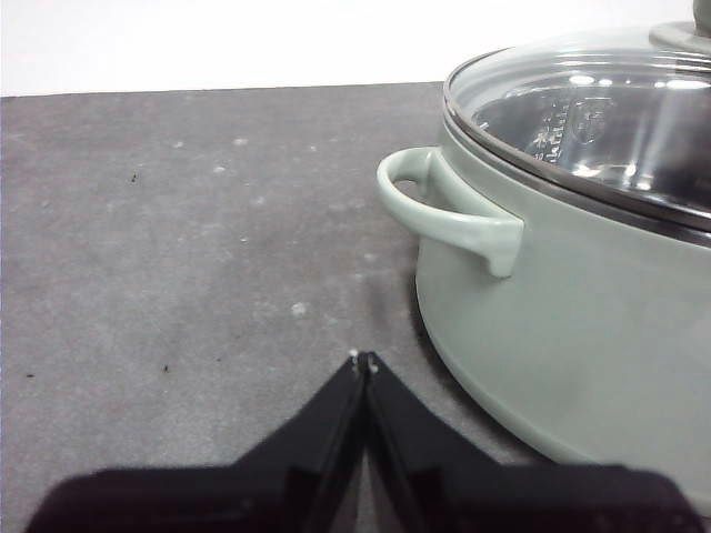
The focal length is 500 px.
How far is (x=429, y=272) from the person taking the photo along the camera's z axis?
25.7 centimetres

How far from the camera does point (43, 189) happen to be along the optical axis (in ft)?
1.507

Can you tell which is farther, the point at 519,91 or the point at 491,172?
the point at 519,91

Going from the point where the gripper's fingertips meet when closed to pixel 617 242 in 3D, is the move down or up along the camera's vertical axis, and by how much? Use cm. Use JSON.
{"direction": "up", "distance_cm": 3.4}

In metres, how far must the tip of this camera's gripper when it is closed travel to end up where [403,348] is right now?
0.169

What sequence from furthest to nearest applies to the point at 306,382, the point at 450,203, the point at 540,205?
the point at 306,382 → the point at 450,203 → the point at 540,205

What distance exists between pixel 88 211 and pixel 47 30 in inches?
15.13

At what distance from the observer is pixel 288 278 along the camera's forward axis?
354 millimetres

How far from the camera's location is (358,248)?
385 millimetres

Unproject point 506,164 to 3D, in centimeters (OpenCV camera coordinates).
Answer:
(5.1, -3.7, 18.3)

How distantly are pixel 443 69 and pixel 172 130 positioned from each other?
406 millimetres

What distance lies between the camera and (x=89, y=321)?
315 millimetres

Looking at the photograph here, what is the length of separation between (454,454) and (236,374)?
219 mm

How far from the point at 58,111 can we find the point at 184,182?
28.6 centimetres

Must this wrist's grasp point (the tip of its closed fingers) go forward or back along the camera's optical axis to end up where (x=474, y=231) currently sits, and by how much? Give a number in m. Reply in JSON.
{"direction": "forward", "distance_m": 0.045}

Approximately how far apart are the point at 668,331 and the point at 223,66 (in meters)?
0.685

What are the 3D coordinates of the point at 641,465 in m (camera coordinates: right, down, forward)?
(0.101, 0.072, 0.184)

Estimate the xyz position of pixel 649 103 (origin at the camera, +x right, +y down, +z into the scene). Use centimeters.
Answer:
(18.3, -10.5, 32.5)

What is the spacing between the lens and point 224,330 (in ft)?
1.018

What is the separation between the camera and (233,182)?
47.5 centimetres

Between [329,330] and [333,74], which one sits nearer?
[329,330]

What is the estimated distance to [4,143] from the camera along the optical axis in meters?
0.544

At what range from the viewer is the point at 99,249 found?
380 millimetres

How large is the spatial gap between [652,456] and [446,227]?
0.110 metres

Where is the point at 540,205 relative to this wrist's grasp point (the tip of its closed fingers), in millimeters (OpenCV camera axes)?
(60, -48, 39)

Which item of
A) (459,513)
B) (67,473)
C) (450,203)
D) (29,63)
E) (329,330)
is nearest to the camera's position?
(459,513)
